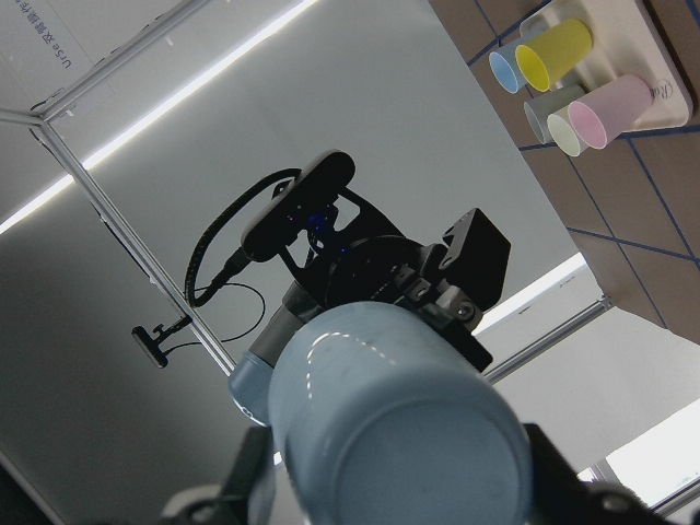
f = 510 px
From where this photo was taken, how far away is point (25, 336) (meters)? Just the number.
2.51
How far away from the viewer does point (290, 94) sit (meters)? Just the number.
2.38
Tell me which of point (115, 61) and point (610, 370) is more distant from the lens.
point (610, 370)
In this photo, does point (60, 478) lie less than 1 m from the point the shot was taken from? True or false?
False
